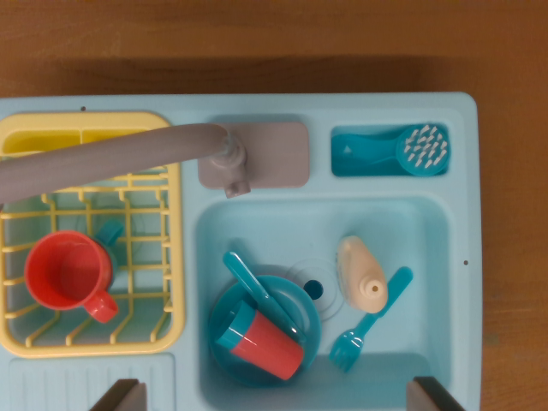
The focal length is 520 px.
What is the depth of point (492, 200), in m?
0.512
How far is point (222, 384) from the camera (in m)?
0.448
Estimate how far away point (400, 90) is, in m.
0.503
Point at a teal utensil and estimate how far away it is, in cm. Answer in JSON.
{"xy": [269, 307], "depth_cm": 45.2}
